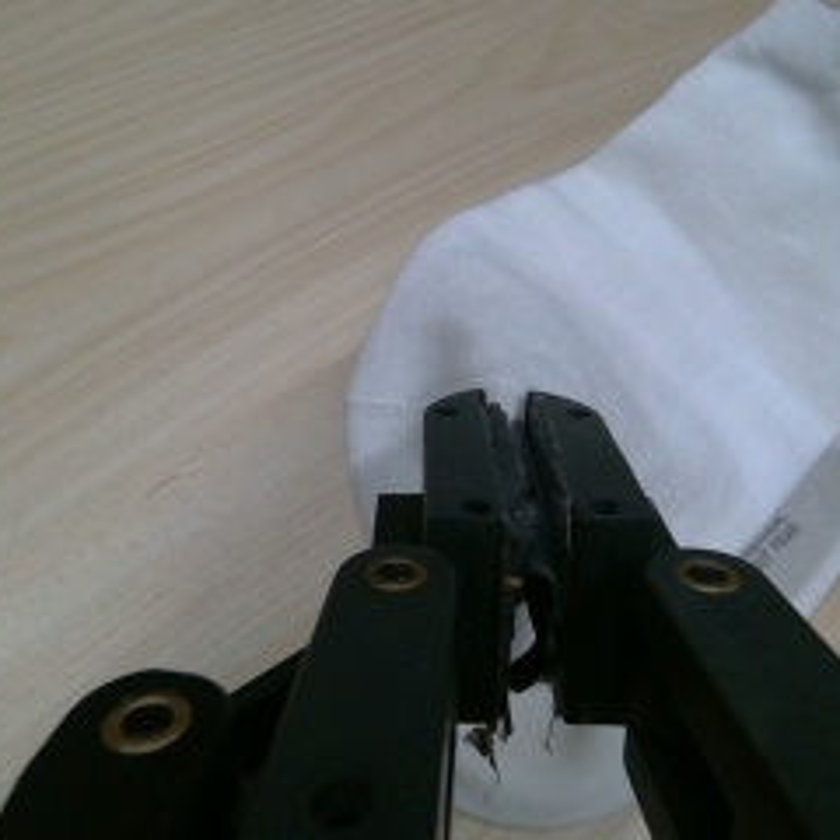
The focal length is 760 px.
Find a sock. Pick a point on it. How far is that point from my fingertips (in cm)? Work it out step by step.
Where the fingertips would meet: pixel (506, 470), depth ≈ 11.4 cm
Sock: pixel (701, 288), depth ≈ 14.3 cm
Forward = object depth − fingertip depth = 14.3 − 11.4 = 2.9 cm
Right of the fingertips ≈ 4.0 cm
Down from the fingertips ≈ -3.2 cm
Straight-line distance = √(forward² + right² + down²) = √(2.9² + 4.0² + (-3.2)²) = 5.9 cm
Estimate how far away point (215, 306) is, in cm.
20.7
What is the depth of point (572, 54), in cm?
30.5
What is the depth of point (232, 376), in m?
0.195
